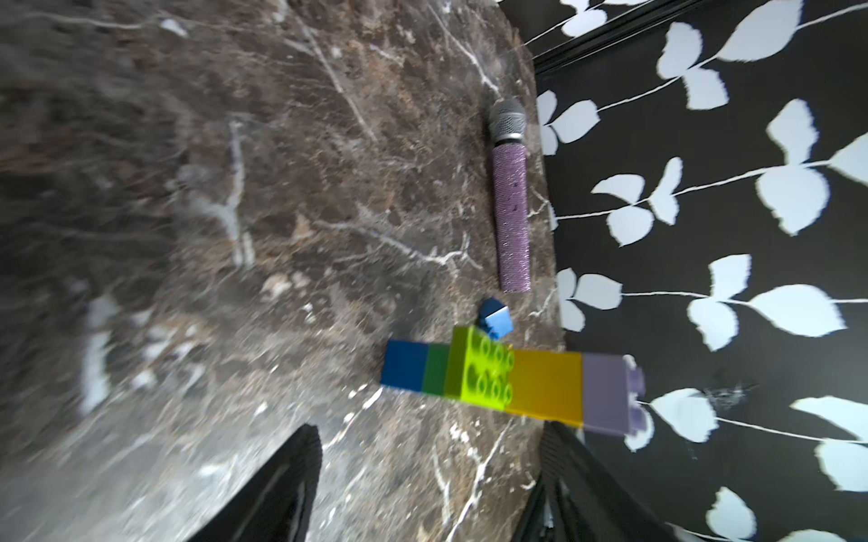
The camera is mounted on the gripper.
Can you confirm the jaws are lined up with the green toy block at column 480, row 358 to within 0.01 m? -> No
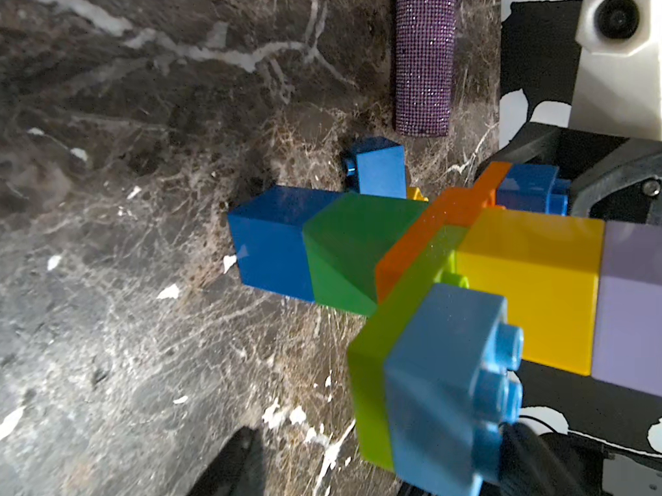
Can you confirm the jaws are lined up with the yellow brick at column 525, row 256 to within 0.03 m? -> No
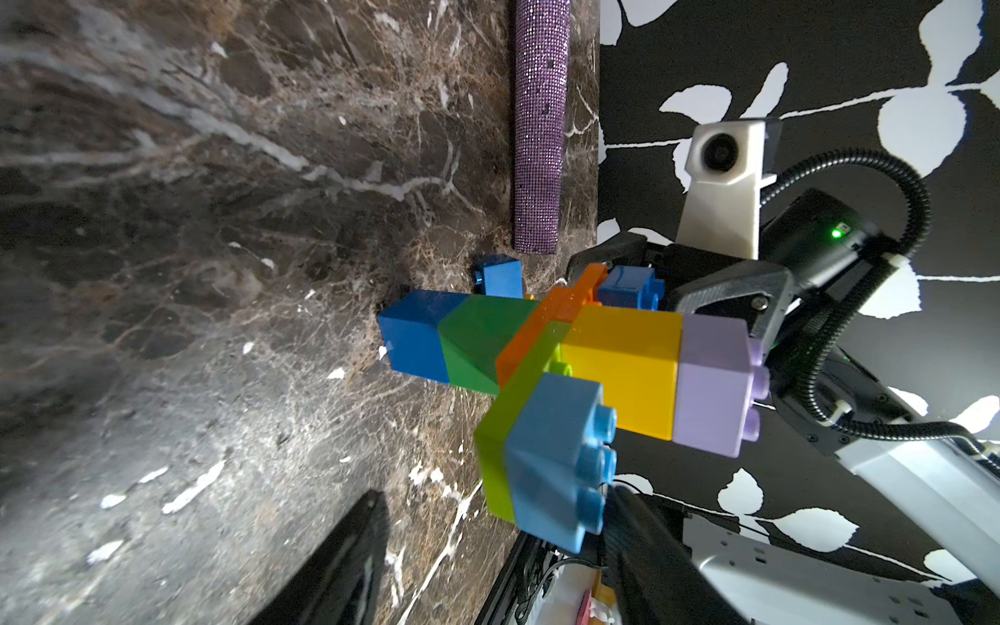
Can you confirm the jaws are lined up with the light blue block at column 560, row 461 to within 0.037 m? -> Yes
